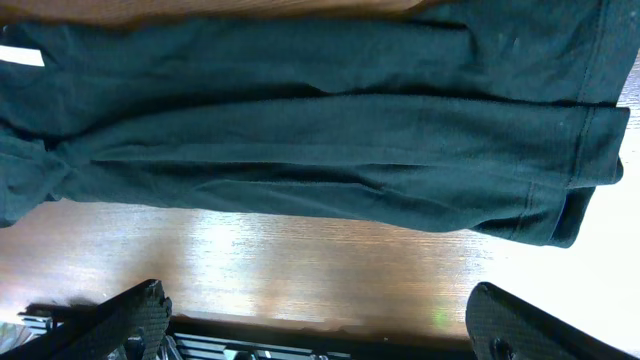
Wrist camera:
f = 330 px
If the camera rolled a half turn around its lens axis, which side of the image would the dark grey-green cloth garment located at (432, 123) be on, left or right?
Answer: left
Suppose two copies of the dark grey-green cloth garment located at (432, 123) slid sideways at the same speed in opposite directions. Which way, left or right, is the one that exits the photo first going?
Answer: right
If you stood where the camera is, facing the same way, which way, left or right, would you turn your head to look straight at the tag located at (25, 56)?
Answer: left
